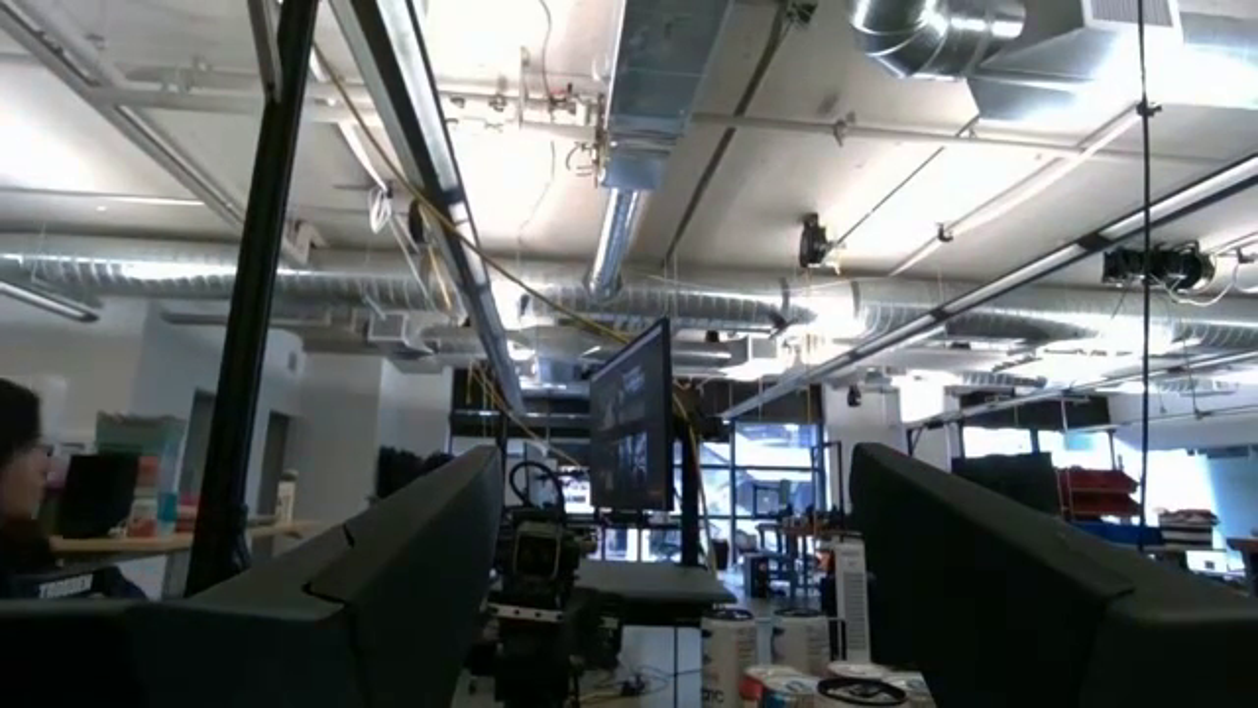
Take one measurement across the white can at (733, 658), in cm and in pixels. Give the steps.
Actual size ≈ 5.2 cm
Edges: (702, 658), (755, 658)
Size in the image = 755 - 702 = 53 px
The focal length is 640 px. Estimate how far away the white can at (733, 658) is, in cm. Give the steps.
Distance from the camera = focal length * actual size / size in the image = 640 * 5.2 / 53 = 62.8 cm
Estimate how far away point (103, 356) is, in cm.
433.9
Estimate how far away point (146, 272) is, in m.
3.94
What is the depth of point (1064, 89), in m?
2.20
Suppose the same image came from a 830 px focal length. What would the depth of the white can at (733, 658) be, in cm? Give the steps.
Distance from the camera = focal length * actual size / size in the image = 830 * 5.2 / 53 = 81.4 cm
